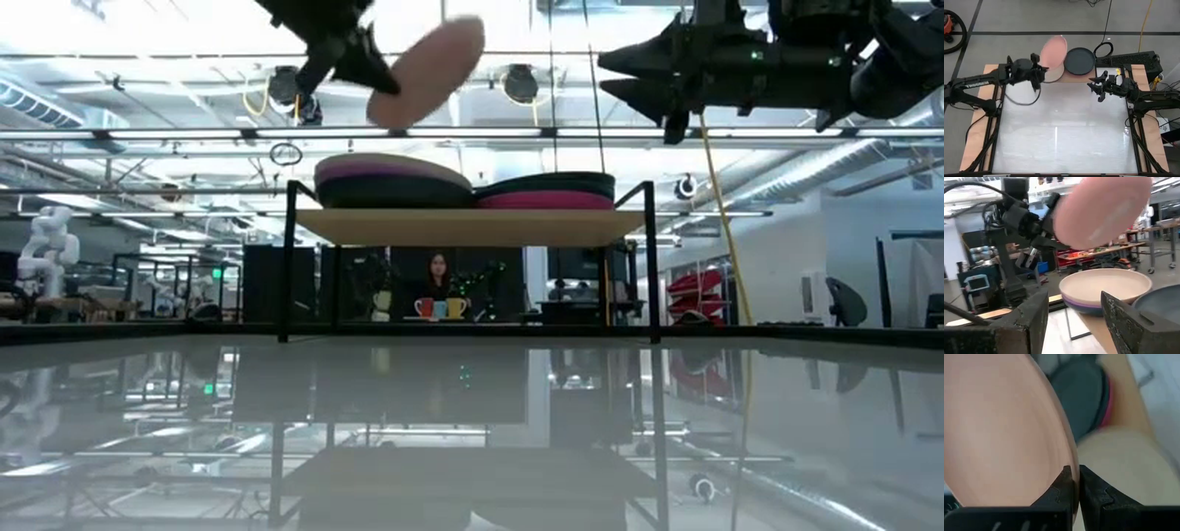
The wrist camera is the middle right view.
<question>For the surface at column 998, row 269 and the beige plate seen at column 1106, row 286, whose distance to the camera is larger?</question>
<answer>Of the surface at column 998, row 269 and the beige plate seen at column 1106, row 286, the more distant from the viewpoint is the surface at column 998, row 269.</answer>
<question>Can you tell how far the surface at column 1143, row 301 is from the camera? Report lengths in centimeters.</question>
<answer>The range from the camera to the surface at column 1143, row 301 is 25.5 cm.</answer>
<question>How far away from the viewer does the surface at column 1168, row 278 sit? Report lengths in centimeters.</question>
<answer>The camera sees the surface at column 1168, row 278 at a depth of 292.4 cm.</answer>
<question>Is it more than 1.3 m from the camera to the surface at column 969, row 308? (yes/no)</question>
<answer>yes</answer>
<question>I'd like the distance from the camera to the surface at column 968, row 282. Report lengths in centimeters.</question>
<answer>From the lens, the surface at column 968, row 282 is about 239.1 cm away.</answer>
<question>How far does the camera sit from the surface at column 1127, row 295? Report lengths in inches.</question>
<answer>The surface at column 1127, row 295 has a depth from the camera of 15.0 in.</answer>
